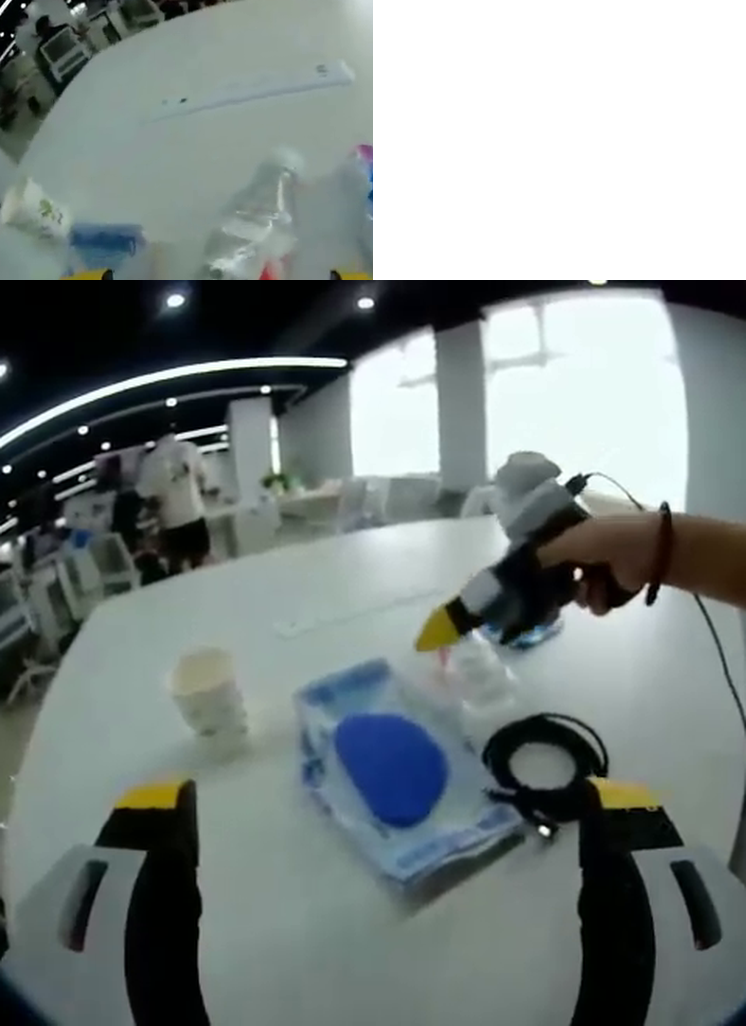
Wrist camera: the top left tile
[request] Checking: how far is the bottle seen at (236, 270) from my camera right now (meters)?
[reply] Approximately 0.096 m.
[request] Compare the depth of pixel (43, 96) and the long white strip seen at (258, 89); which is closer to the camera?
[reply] The long white strip seen at (258, 89) is the nearer one.
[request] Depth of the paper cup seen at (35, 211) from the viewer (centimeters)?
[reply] 20.7 cm or so.
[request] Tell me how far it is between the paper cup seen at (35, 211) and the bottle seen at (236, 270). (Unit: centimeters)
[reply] Looks like 23.0 cm.
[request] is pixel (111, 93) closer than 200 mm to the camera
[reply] no
